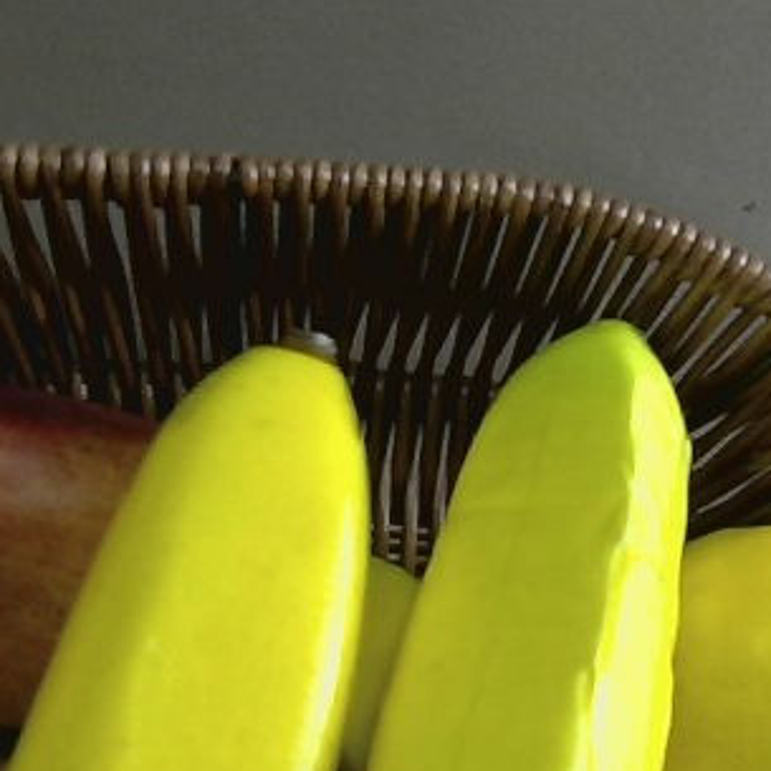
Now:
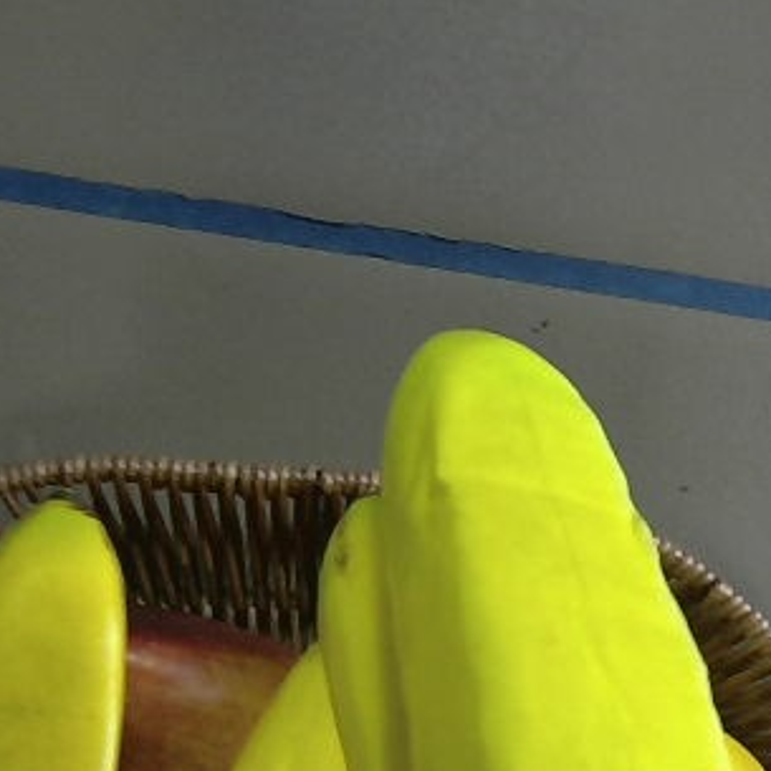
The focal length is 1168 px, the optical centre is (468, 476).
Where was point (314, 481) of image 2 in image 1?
[230, 176]
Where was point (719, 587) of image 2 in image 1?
out of view
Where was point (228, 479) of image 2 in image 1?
[94, 174]
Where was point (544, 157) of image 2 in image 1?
out of view
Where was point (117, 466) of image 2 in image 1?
out of view
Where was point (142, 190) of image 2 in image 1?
out of view
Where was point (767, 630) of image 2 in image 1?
out of view
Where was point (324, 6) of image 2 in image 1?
out of view
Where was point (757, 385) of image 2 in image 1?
out of view
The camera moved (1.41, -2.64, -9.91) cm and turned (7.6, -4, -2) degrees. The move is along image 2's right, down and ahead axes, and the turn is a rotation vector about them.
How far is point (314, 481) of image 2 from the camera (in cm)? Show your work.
In image 1: (230, 176)
Lens distortion: small
Without the rotation = (230, 176) rotated by (-7.6, 4, 2) degrees = (326, 333)
Disparity in y = 333 - 481 = -148 px
Pixels from centre = 333 - 476 = -143 px
Depth = (focal length × move down - pixels from centre × move ahead) / disparity = (1168 × (-2.64) - (-143) × (-9.91)) / (-148) = (-3083.52 - 1417.13) / (-148) = -4500.65 / (-148) = 30.4 cm
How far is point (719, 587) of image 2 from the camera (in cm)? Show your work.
In image 1: out of view, so can't triangulate
Depth by eye ≈ 30.5 cm
